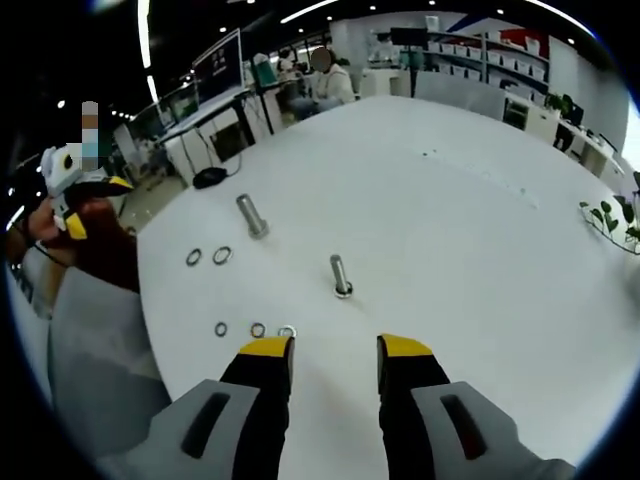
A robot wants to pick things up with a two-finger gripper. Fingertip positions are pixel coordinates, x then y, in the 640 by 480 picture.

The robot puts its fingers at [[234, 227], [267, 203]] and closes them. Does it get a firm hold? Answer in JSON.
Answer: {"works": true}

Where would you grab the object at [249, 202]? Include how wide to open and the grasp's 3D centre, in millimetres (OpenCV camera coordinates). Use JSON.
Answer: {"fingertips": [[238, 222], [263, 207]], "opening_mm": 41, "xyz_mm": [-107, -40, 277]}

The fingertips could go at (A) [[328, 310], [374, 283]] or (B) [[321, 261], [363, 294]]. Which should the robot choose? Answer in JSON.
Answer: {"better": "B", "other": "misses"}

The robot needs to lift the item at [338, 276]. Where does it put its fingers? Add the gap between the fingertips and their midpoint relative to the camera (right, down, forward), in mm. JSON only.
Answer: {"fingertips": [[328, 288], [349, 267]], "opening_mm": 29, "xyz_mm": [10, 32, 198]}

